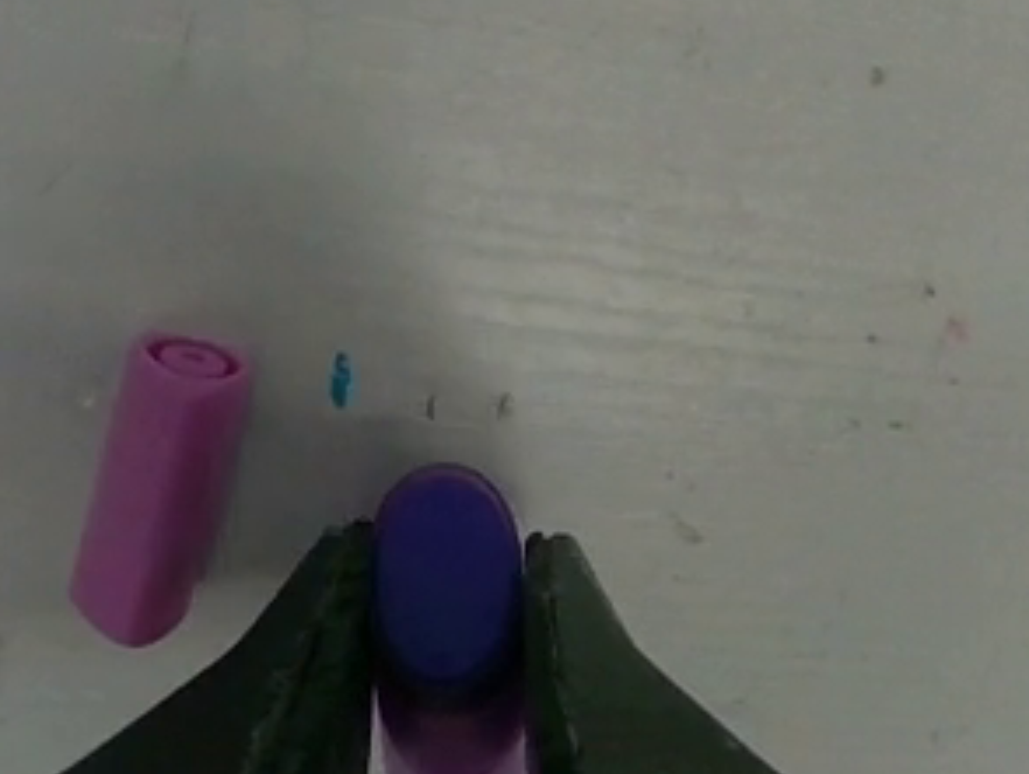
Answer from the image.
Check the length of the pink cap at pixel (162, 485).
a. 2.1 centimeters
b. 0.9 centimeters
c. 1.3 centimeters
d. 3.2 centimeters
d.
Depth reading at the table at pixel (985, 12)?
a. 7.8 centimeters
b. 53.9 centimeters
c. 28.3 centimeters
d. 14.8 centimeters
d.
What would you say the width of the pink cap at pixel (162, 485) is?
1.3 centimeters
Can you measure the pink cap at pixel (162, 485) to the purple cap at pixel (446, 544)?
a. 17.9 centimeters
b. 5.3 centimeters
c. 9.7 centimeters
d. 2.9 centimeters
d.
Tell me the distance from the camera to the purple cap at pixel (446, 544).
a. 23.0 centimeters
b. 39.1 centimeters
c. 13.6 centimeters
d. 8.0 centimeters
c.
